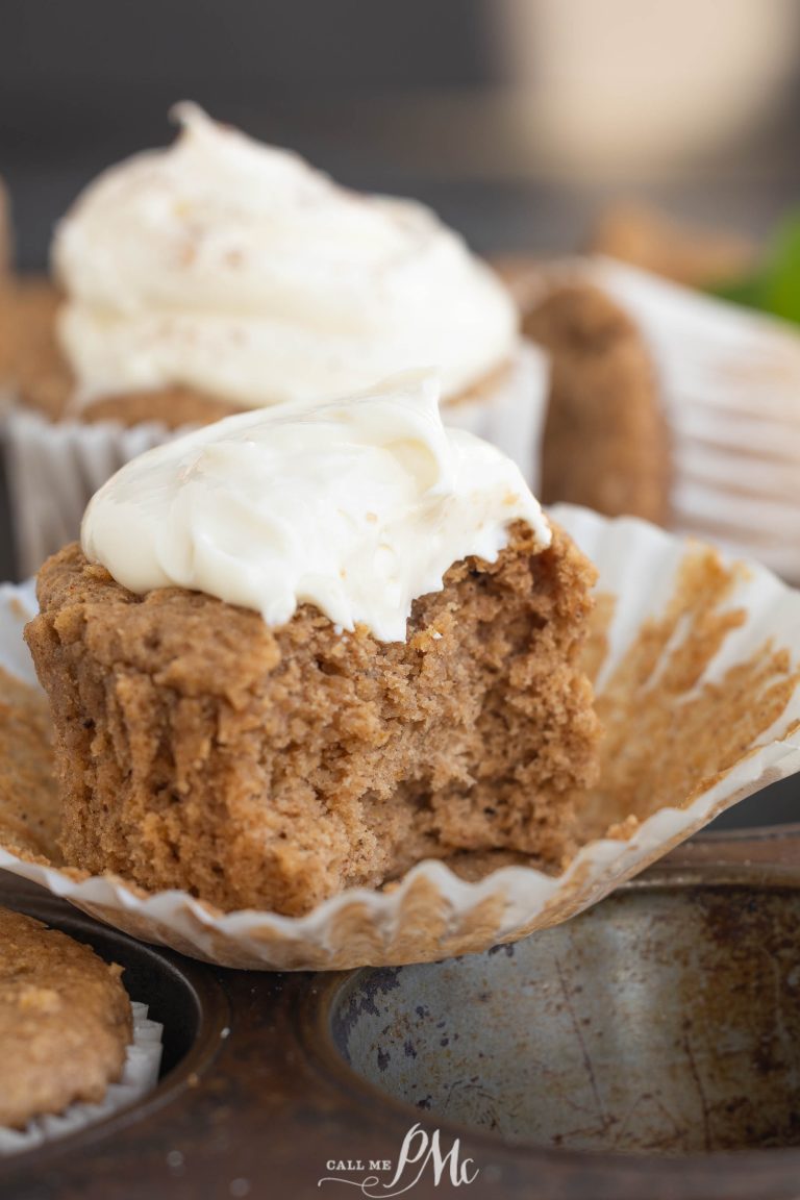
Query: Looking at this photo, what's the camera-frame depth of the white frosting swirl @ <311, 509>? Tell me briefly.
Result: Approximately 257 millimeters.
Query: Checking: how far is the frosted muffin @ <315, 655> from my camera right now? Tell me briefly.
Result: Maybe 259 millimeters.
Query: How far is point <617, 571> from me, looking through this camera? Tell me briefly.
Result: Close to 317 millimeters.
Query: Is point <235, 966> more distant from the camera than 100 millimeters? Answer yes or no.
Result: yes
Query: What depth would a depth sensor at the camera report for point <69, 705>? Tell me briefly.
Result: 265 millimeters.
